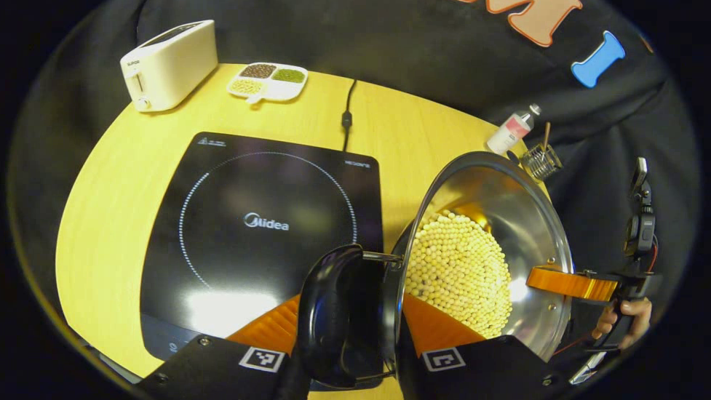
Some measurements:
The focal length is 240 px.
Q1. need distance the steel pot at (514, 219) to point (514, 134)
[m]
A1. about 0.243 m

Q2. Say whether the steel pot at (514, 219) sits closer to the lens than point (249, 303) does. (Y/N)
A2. N

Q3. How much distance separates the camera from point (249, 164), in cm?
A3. about 22.6 cm

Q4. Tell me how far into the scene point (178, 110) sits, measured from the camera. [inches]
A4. about 9.8 in

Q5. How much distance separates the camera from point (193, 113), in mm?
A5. about 253 mm

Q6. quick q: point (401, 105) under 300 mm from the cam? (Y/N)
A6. N

